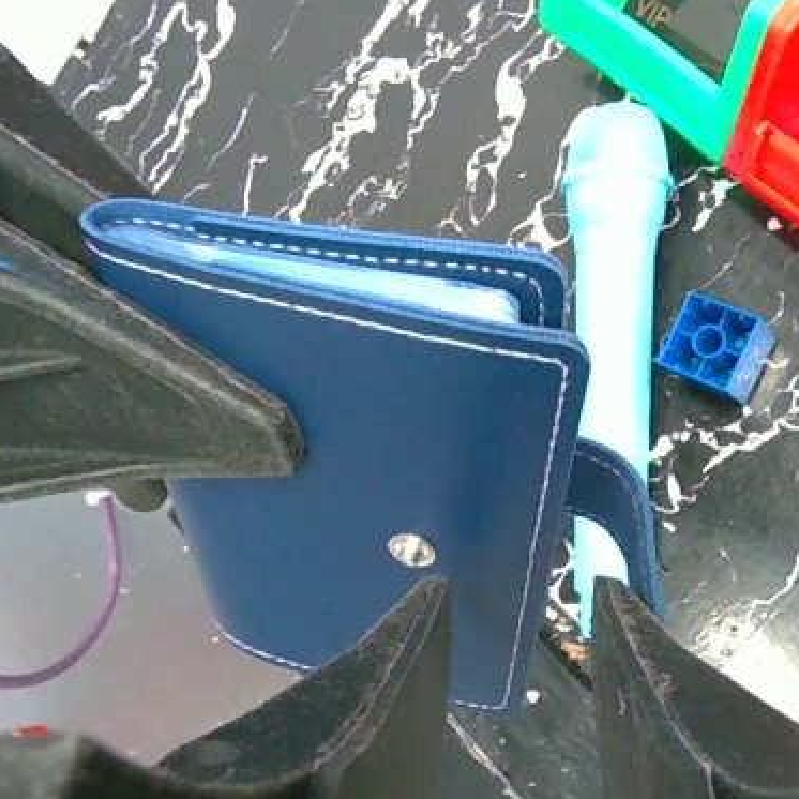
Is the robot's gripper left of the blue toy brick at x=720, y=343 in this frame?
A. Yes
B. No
A
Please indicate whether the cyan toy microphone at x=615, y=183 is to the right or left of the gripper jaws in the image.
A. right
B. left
A
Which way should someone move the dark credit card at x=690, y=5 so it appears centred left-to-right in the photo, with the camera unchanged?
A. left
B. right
A
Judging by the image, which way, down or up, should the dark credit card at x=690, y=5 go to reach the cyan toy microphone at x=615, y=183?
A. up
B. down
B
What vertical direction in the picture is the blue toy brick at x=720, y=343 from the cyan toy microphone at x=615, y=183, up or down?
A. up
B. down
B
